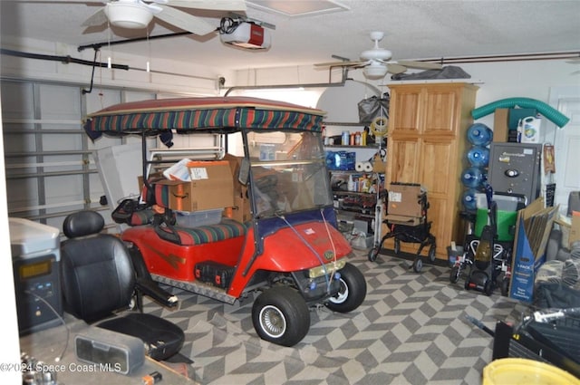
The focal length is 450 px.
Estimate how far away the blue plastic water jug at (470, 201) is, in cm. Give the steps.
Endpoints: (469, 188), (469, 212)
Real size ≈ 33.2 cm
Apparent size = 212 - 188 = 24 px
Distance from the camera = focal length * real size / apparent size = 450 * 33.2 / 24 = 622.5 cm
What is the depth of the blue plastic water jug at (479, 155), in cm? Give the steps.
Endpoints: (466, 156), (489, 156)
Real size ≈ 31.3 cm
Apparent size = 489 - 466 = 23 px
Distance from the camera = focal length * real size / apparent size = 450 * 31.3 / 23 = 612.4 cm
